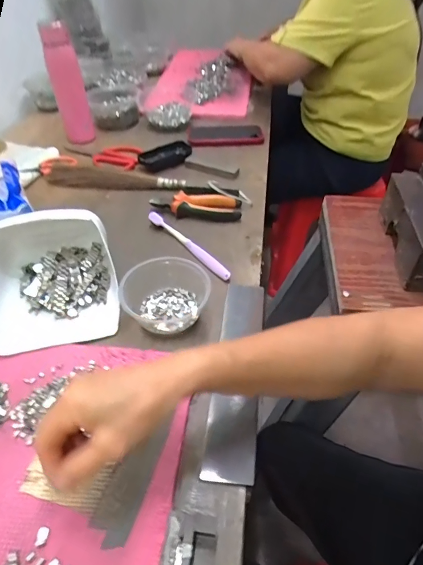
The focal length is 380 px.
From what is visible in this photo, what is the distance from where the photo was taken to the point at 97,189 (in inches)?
27.33

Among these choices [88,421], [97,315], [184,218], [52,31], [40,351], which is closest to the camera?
[88,421]

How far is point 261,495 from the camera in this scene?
938mm

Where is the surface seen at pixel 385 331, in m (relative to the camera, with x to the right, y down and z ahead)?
(0.155, 0.044, 0.335)

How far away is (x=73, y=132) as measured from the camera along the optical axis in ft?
2.672

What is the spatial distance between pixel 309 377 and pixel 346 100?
0.935 metres

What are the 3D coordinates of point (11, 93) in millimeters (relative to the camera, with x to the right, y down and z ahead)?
(-512, -481, 964)

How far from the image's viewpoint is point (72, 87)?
769 mm

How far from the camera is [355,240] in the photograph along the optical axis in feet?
2.096

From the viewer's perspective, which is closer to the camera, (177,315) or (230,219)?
(177,315)

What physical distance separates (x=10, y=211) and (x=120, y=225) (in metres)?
0.161

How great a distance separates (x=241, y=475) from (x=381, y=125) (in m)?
0.992

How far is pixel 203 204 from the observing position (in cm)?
63.4

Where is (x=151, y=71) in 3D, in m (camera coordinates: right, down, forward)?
(-0.187, -0.660, 1.183)

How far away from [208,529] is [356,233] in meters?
0.518

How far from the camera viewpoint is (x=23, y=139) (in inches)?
35.36

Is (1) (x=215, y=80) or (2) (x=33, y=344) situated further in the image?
(1) (x=215, y=80)

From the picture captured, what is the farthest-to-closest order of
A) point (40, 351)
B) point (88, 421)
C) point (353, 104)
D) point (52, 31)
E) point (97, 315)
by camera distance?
1. point (353, 104)
2. point (52, 31)
3. point (97, 315)
4. point (40, 351)
5. point (88, 421)

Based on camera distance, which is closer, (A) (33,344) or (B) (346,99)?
(A) (33,344)

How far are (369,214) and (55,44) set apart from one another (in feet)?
2.201

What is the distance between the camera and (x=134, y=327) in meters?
0.465

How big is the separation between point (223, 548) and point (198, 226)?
0.427m

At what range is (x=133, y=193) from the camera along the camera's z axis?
0.685 metres
